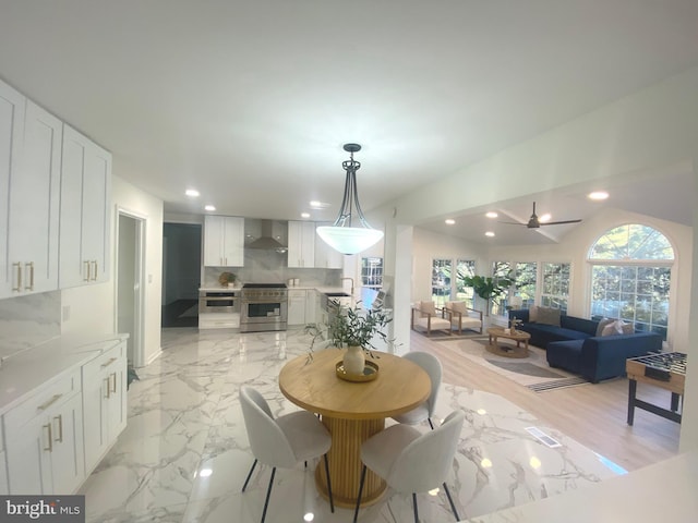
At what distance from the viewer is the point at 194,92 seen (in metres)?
1.48

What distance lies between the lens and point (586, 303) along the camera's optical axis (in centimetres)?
603

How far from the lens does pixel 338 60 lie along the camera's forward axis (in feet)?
3.99

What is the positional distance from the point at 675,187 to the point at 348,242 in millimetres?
3887

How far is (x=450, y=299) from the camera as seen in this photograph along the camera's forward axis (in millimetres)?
8242

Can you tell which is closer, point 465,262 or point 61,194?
point 61,194

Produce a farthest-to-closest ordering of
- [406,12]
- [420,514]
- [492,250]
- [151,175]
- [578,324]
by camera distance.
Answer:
[492,250] → [578,324] → [151,175] → [420,514] → [406,12]

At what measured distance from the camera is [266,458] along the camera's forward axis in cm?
169

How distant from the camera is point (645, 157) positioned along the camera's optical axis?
1.37m

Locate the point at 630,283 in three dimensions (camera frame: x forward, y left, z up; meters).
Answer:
(5.39, -5.21, -0.41)

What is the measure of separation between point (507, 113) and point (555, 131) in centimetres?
40

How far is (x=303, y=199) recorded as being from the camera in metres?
4.20

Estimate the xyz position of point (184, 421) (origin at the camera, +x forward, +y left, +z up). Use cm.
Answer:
(274, 154, -150)

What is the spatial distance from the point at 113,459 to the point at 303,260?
4677 mm

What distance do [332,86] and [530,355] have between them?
236 inches

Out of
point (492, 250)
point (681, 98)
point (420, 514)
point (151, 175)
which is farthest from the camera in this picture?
point (492, 250)

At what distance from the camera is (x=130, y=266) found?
401 cm

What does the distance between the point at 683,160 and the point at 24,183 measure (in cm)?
317

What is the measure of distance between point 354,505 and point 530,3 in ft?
8.57

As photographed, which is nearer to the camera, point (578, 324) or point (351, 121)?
point (351, 121)

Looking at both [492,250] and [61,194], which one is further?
[492,250]

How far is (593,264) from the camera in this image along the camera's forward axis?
19.5ft

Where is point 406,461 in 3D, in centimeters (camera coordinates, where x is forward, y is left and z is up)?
(150, -30, -103)
